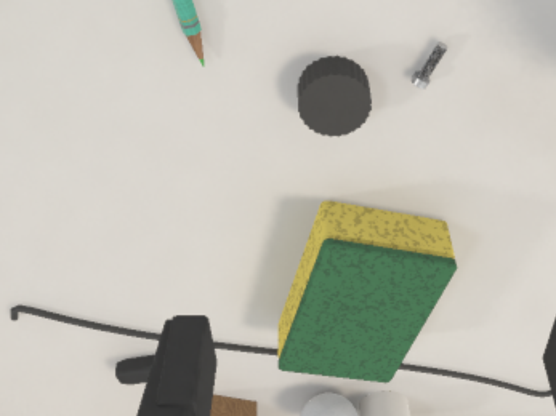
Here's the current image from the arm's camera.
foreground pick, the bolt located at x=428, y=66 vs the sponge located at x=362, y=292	bolt
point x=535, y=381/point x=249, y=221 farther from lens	point x=535, y=381
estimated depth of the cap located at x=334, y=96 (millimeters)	302
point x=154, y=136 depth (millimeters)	335
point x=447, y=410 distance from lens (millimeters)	494
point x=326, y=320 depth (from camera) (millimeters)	372
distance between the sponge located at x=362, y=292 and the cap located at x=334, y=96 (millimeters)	105
